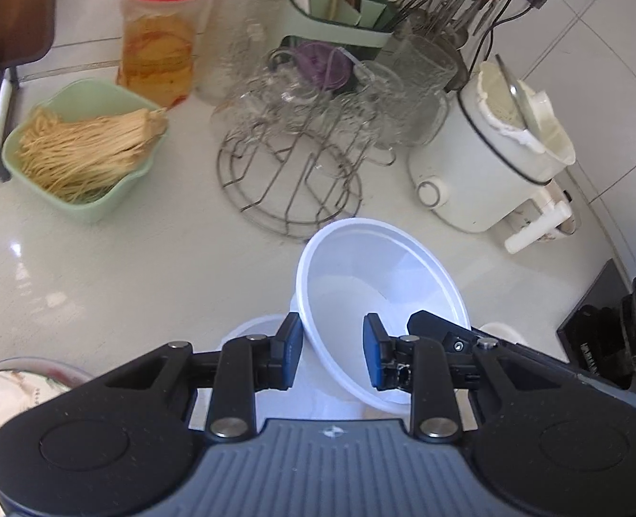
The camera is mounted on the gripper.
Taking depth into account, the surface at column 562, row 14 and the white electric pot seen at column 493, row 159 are 27in apart.
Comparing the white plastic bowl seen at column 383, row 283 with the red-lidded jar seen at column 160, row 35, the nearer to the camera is the white plastic bowl.
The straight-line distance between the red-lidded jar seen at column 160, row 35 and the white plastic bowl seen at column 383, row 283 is 13in.
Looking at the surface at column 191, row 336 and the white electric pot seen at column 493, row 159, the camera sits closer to the surface at column 191, row 336.
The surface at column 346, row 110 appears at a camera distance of 14in.
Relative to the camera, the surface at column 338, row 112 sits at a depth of 14in.
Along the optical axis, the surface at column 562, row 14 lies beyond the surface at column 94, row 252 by 12in.
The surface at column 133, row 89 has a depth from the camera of 13in.
